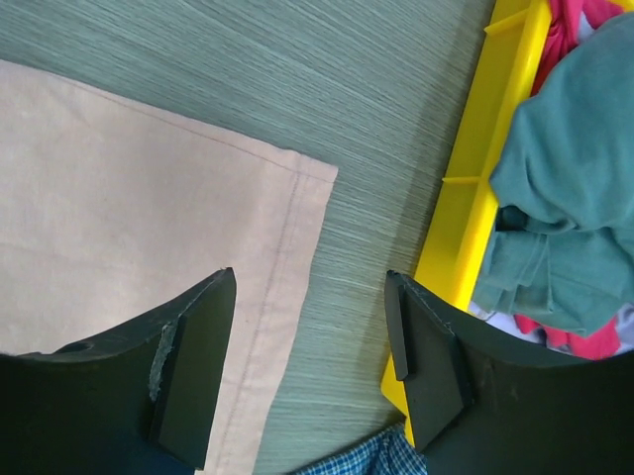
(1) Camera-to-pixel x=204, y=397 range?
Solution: Estimated at 11.3 centimetres.
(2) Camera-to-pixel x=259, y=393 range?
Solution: Estimated at 25.7 centimetres.
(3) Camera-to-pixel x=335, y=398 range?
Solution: Estimated at 28.5 centimetres.
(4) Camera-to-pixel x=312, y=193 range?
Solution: Estimated at 25.6 centimetres.
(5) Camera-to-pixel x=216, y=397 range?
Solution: Estimated at 12.6 centimetres.
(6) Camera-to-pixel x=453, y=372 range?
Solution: Estimated at 8.3 centimetres.
